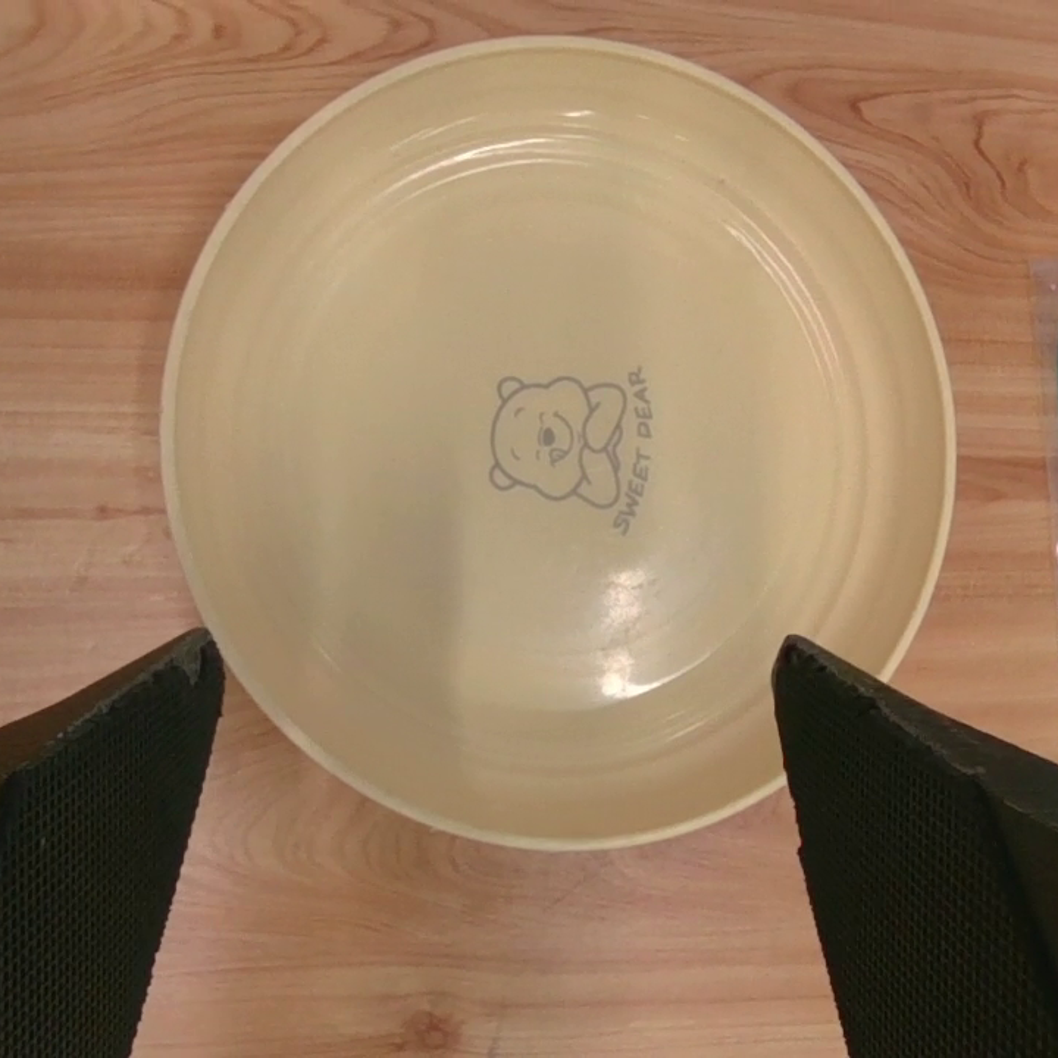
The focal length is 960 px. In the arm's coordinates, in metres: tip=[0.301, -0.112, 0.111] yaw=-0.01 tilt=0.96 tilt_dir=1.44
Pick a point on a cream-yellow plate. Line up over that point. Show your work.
Cream-yellow plate: pixel (559, 438)
Going straight down, the gripper lands at: (432, 639)
Offset right in the picture ≈ 0.033 m
Offset up in the picture ≈ 0.054 m
Picture right, in the arm's axes = (cos(yaw), sin(yaw)) = (cos(-0.01), sin(-0.01)) = (1.000, -0.010)
Picture up, in the arm's axes = (-sin(yaw), cos(yaw)) = (0.010, 1.000)
Move = offset right × picture right + offset up × picture up = 0.033 × (1.000, -0.010) + 0.054 × (0.010, 1.000) = (0.034, 0.054) m
New position = tip + move = (0.301, -0.112) + (0.034, 0.054) = (0.335, -0.058) m
Distance to move = √(0.034² + 0.054²) = 0.064 m
Lined up already (within 0.02 m)? 0.064 ≥ 0.02, so no
